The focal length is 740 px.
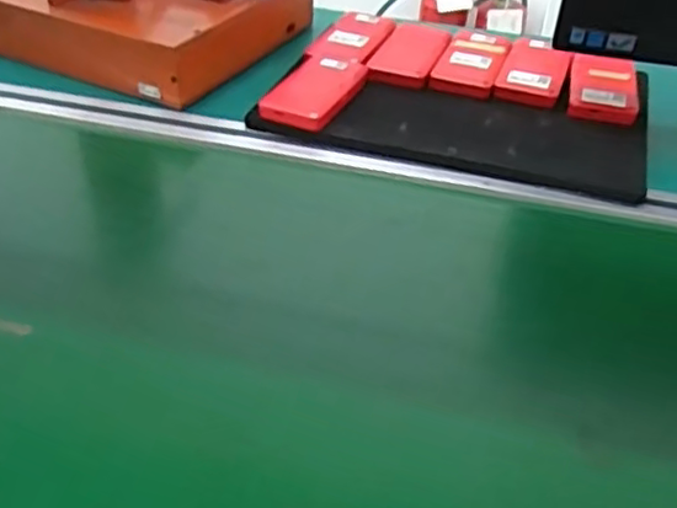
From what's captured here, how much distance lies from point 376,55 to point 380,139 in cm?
13.9

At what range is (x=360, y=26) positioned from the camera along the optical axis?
0.833 metres

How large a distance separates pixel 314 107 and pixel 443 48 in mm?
193

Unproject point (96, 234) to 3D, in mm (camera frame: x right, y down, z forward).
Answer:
(-304, -25, 929)

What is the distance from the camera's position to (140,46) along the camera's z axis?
2.290ft

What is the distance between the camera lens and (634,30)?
0.685 meters

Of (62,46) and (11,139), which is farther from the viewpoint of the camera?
(11,139)

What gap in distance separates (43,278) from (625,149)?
683 millimetres

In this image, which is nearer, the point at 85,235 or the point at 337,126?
the point at 337,126

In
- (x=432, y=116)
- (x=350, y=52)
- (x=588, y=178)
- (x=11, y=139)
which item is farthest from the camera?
(x=11, y=139)

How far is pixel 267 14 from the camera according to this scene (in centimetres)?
80.1

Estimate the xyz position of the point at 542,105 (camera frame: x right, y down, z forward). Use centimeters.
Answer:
(19.9, -14.5, 72.0)

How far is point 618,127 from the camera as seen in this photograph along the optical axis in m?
0.691

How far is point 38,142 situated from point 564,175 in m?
0.610

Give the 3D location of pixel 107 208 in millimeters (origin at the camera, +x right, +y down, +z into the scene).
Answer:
(-288, -57, 923)

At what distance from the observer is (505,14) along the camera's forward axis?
2.018 metres

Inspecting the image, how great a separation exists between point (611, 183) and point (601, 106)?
110 millimetres

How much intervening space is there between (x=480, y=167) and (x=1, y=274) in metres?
0.583

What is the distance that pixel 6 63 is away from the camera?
0.785 m

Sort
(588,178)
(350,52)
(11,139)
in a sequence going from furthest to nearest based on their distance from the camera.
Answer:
(11,139) → (350,52) → (588,178)

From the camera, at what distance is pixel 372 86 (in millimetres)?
725

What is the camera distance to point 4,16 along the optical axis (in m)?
0.797

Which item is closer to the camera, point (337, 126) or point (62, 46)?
point (337, 126)
